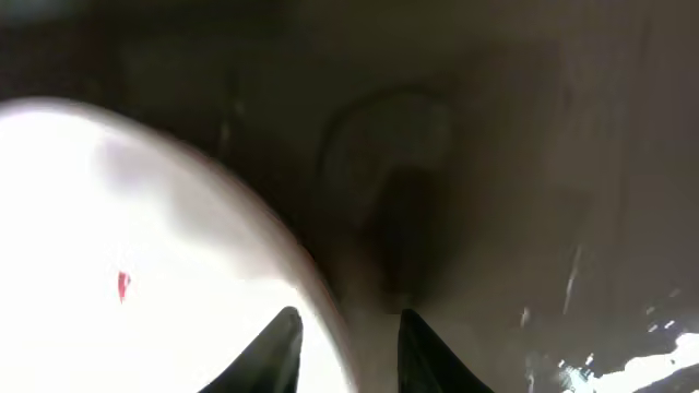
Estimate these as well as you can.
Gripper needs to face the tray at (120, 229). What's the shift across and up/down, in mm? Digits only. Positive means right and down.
-71, -15
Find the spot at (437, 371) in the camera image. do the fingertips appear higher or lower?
Higher.
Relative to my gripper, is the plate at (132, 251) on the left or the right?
left
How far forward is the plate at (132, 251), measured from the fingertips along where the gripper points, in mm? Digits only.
23
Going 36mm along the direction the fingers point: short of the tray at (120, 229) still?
Nope.
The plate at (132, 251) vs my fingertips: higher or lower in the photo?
Higher.
